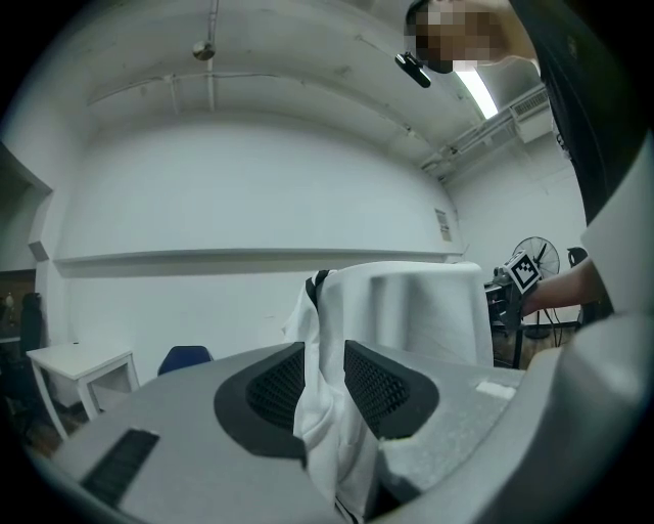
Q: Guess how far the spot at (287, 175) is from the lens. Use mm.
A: 1251 millimeters
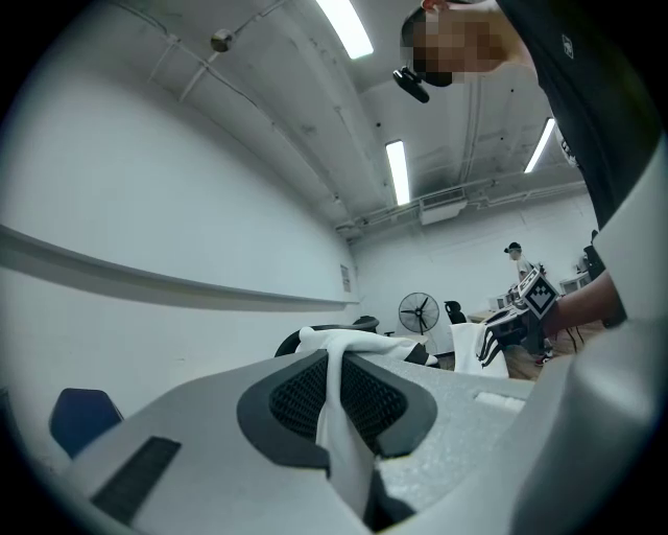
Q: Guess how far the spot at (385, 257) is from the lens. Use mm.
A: 3749 millimeters
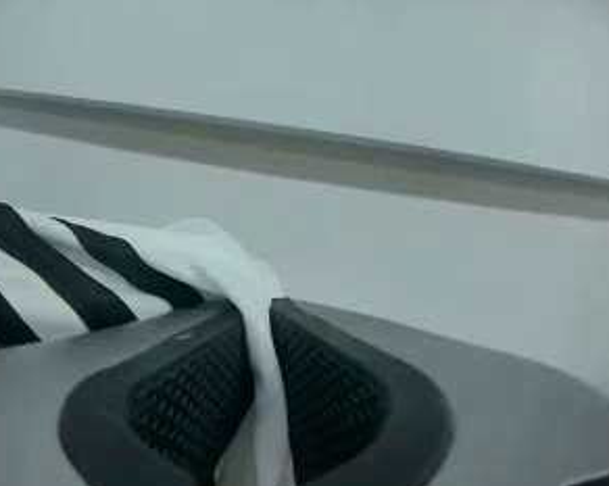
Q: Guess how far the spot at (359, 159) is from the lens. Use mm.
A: 1177 millimeters
